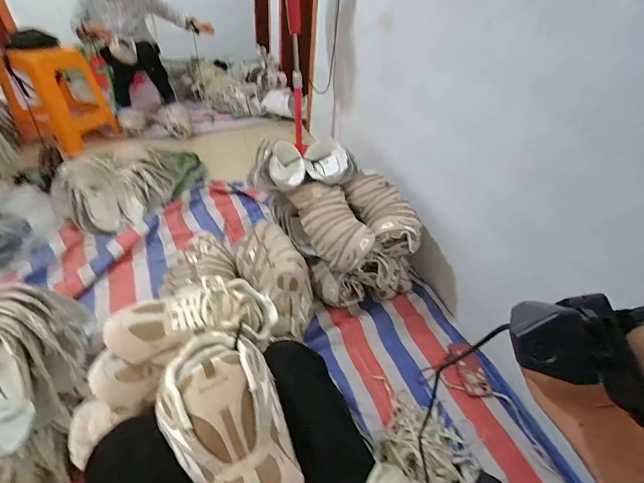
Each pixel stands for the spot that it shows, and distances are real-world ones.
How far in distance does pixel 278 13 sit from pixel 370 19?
148.7 cm

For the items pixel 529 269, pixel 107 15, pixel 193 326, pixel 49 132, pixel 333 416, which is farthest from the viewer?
pixel 107 15

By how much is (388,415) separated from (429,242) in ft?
1.83

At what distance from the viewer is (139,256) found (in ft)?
3.64

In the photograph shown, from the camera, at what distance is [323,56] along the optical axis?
160.4 centimetres

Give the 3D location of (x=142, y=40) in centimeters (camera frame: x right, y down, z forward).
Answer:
(-111.1, -124.2, 186.5)

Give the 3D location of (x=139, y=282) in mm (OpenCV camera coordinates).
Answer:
(-623, 140, 1031)

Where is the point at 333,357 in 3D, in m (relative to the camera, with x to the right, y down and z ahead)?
(0.033, 0.343, 0.894)

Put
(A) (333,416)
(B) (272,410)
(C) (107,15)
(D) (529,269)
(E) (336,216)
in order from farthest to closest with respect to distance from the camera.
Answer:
(C) (107,15), (E) (336,216), (D) (529,269), (A) (333,416), (B) (272,410)

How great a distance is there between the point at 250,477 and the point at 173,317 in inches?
9.82

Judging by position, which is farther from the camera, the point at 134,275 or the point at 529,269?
the point at 134,275

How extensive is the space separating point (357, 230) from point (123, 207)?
1.04 meters

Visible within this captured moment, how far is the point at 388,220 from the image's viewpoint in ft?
2.94

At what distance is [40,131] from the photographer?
1560 mm

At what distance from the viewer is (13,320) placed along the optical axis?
595mm

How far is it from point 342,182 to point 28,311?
0.88 metres

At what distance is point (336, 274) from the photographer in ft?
3.15

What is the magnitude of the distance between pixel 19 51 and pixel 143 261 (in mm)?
1210

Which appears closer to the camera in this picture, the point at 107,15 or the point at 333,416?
the point at 333,416

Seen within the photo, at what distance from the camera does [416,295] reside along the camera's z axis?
1048mm

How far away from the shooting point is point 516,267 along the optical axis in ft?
2.34

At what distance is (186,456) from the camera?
0.36m

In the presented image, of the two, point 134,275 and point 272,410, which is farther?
point 134,275
